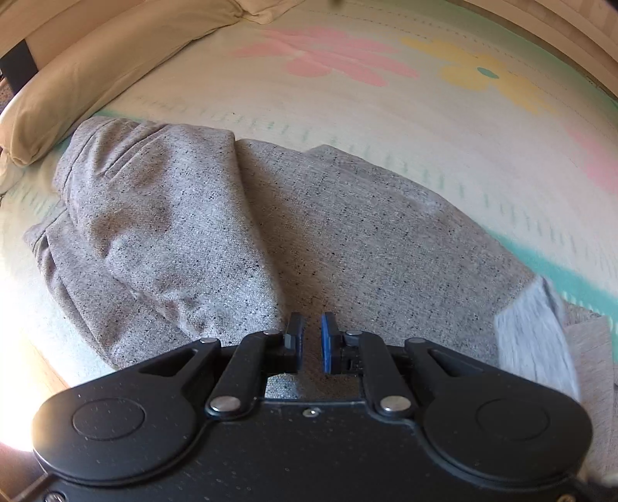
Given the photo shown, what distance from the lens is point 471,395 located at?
2.37 inches

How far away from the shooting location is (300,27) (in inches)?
17.62

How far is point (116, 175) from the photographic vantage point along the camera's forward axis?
0.620 feet

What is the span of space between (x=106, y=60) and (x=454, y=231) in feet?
1.708

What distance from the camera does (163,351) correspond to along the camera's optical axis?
0.564ft

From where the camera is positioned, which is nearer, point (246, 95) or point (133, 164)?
point (133, 164)

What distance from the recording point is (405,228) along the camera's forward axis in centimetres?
20.9

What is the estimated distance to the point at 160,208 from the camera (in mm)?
190

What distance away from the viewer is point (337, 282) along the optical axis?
0.202m

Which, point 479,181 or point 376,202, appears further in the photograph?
point 479,181

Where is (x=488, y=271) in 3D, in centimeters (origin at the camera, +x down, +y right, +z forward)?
(1.1, 13.8, 20.1)

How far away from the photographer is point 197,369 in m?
0.074

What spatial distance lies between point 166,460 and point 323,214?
0.192 metres

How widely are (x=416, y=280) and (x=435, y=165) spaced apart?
0.145 m

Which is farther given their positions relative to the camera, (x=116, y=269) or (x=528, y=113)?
(x=528, y=113)

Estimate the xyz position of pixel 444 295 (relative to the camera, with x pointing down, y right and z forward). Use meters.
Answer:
(0.028, 0.097, 0.201)

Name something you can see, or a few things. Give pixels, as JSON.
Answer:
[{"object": "long beige bolster pillow", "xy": [96, 73]}]

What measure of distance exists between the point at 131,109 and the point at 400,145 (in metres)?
0.363
